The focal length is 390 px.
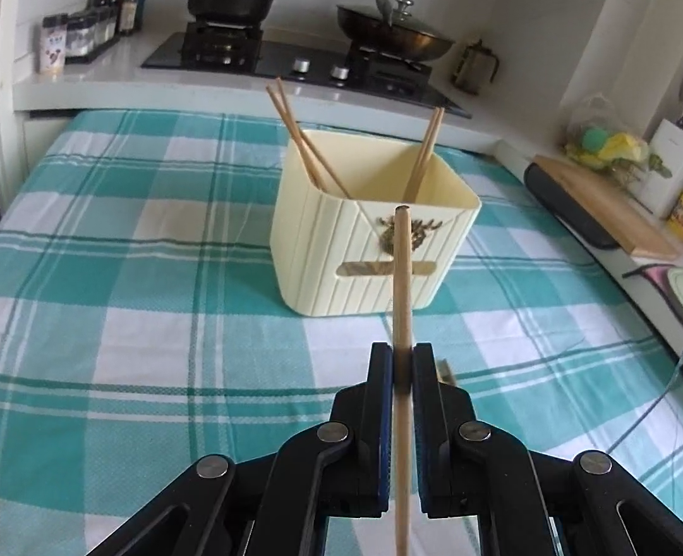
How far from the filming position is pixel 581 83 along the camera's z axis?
818 millimetres

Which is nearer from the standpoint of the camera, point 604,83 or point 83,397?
point 83,397

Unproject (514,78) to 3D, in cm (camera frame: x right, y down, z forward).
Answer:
(52.1, -61.8, 100.8)

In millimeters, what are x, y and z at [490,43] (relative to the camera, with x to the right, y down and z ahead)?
(489, -803, 1092)

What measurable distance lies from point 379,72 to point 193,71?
456 millimetres

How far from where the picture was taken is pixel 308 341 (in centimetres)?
33.2

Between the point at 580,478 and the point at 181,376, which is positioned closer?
the point at 580,478

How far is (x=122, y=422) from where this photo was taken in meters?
0.231

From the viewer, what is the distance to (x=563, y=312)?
0.451 metres

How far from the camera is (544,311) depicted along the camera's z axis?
44.2cm

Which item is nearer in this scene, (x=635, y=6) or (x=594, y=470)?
(x=594, y=470)

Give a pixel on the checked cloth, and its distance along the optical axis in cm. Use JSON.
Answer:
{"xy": [116, 317], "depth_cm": 29.2}

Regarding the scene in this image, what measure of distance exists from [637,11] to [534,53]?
36.7 centimetres

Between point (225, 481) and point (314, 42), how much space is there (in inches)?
49.35

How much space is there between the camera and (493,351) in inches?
14.68

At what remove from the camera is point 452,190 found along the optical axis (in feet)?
1.187

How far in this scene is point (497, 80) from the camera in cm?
107.7

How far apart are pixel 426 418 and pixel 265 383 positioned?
22.5 cm
